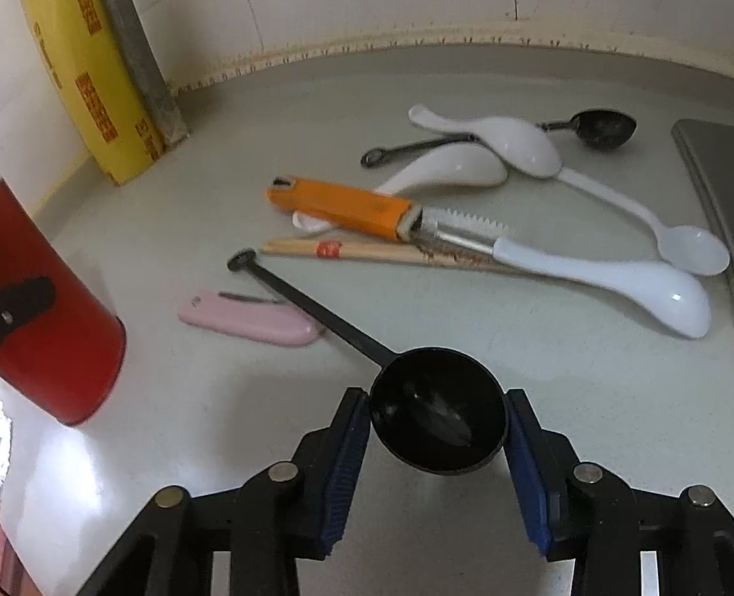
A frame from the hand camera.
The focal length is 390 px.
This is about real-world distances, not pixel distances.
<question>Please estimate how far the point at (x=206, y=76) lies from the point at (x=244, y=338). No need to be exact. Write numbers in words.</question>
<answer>forty-three centimetres</answer>
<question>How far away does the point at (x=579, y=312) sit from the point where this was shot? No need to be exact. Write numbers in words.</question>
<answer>sixteen centimetres</answer>
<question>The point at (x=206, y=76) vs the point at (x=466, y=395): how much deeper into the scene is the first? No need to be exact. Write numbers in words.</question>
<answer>thirty-four centimetres</answer>
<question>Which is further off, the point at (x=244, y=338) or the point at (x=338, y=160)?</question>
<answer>the point at (x=338, y=160)</answer>
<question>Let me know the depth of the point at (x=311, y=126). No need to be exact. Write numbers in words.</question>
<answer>thirty-four centimetres</answer>
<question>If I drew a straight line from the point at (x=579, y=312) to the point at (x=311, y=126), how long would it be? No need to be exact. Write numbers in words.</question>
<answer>twenty-nine centimetres</answer>
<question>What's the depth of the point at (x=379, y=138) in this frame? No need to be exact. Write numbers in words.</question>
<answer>thirty centimetres</answer>
